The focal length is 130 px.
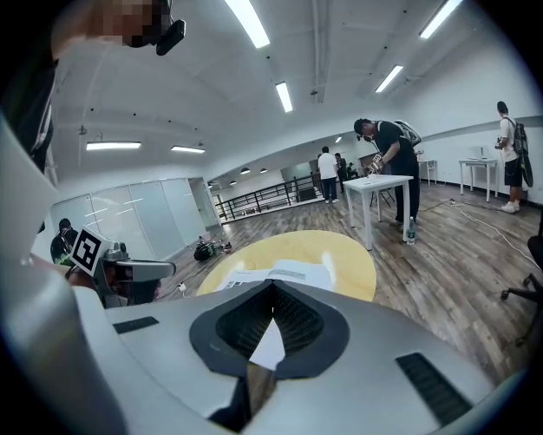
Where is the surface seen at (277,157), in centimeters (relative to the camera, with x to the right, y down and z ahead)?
(25.1, -271.7, 565.4)

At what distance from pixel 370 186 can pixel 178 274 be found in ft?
10.78

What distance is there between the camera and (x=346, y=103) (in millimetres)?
3247

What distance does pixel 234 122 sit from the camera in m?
3.95

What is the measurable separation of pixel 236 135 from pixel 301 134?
2.39m

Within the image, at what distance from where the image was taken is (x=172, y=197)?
12.405ft

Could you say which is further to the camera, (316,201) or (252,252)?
(316,201)

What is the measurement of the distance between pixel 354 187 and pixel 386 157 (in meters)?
0.55

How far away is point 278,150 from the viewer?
4358mm

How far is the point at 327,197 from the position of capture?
3.87 meters

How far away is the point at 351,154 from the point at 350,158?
8.21 inches

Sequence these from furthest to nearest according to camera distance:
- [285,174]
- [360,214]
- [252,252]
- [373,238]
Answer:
[285,174] → [360,214] → [373,238] → [252,252]

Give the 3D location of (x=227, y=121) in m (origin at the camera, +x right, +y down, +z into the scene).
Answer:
(-1.481, -3.239, 3.736)

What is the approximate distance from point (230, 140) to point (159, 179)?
9.479 feet

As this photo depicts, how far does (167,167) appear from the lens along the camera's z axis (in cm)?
369.4

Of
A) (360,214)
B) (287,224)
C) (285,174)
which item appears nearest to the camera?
(360,214)

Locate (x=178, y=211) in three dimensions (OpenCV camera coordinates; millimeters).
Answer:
(-3159, -207, 3928)

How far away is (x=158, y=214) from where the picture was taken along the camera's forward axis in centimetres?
324.3

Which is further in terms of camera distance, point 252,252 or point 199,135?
point 199,135

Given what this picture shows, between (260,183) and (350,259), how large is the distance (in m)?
5.96

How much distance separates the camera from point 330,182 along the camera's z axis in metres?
3.59

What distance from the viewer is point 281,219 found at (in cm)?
371.5

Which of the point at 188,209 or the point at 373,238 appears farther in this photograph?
the point at 188,209
